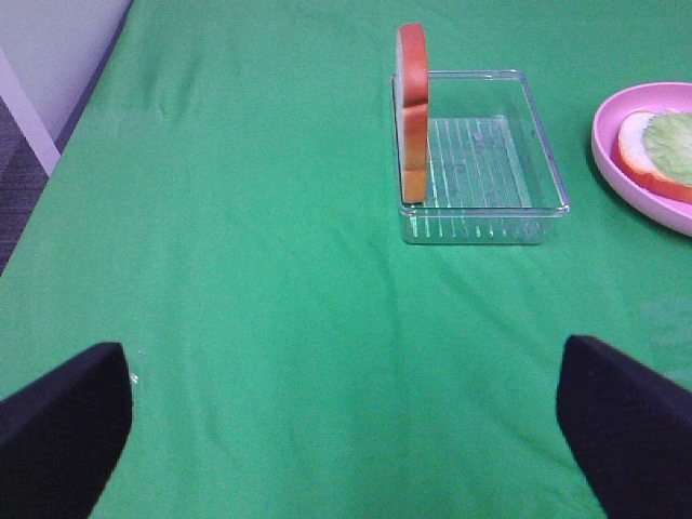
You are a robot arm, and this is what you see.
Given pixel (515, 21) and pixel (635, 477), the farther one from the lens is pixel (515, 21).
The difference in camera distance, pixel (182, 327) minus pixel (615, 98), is -5.2 inches.
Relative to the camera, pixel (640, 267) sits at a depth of 17.5 inches.
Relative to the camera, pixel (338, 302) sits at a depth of 16.6 inches.
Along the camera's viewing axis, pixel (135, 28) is 27.2 inches out.
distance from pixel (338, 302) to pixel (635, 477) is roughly 13.1 inches
